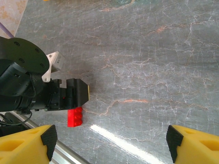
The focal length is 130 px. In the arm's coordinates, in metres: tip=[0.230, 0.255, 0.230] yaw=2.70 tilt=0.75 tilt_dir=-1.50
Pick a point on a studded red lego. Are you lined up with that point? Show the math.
Studded red lego: at (74, 117)
Where the gripper would land if lowered vertically: (153, 114)
Offset right in the image: about -0.182 m
Offset up in the image: about -0.010 m
Image right, in the arm's axes = (cos(yaw), sin(yaw)) = (cos(2.70), sin(2.70)) = (-0.904, 0.427)
Image up, in the arm's axes = (-sin(yaw), cos(yaw)) = (-0.427, -0.904)
Move = offset right * image right + offset up * image up = -0.182 * (-0.904, 0.427) + (-0.010) * (-0.427, -0.904) = (0.169, -0.069) m
Target = tip + move = (0.230, 0.255) + (0.169, -0.069) = (0.399, 0.186) m
Length of the move = sqrt(0.169^2 + (-0.069)^2) = 0.183 m
Lined up (within 0.02 m)? 0.183 >= 0.02, so no
